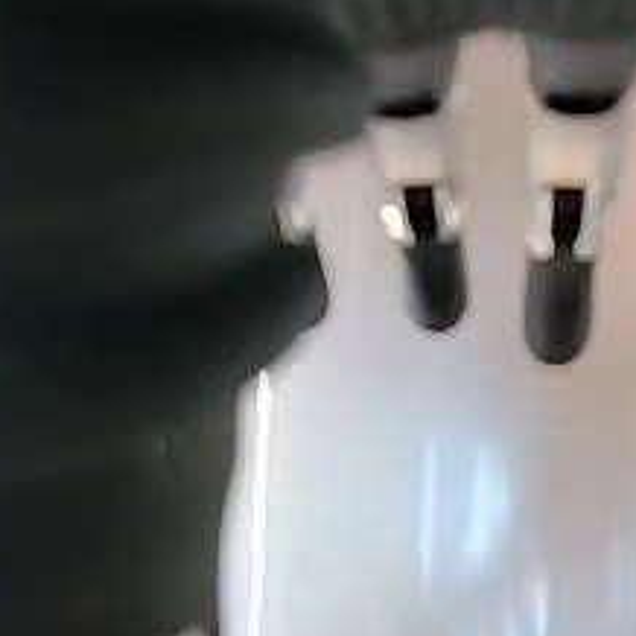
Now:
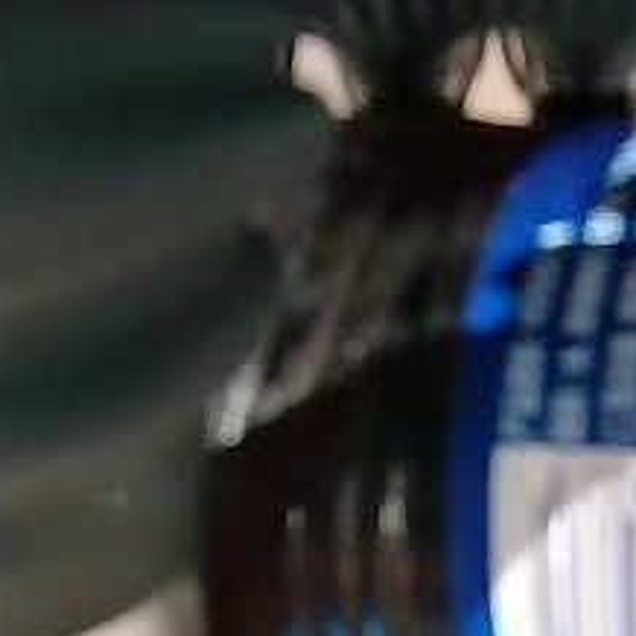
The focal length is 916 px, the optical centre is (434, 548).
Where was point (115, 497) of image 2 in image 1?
on the gripper
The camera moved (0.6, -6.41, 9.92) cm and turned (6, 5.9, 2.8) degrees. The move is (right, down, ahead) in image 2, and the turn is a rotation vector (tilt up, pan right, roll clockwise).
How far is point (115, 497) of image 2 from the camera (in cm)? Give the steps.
In image 1: it moves with the camera, so can't triangulate
Depth by eye ≈ 6.8 cm
